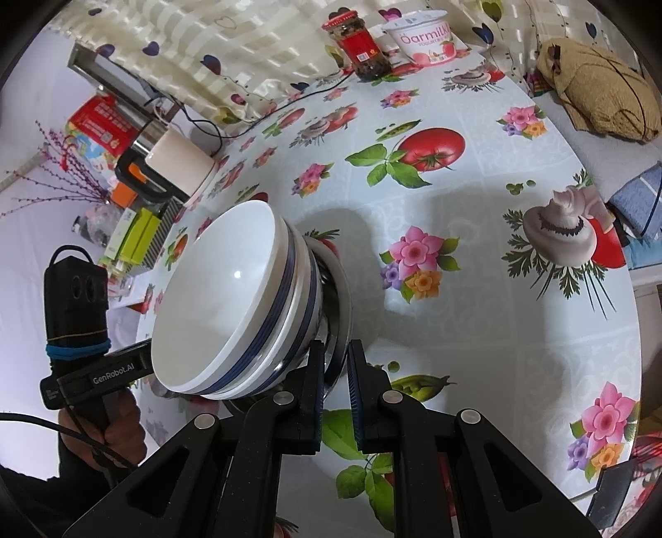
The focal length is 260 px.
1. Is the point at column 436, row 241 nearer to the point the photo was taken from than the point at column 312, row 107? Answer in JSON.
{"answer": true}
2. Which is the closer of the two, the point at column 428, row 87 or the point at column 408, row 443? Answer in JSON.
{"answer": "point at column 408, row 443"}
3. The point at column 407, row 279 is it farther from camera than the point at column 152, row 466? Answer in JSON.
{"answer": true}
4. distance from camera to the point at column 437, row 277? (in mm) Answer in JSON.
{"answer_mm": 154}
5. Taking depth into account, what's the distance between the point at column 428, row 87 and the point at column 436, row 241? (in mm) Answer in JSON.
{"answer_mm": 248}
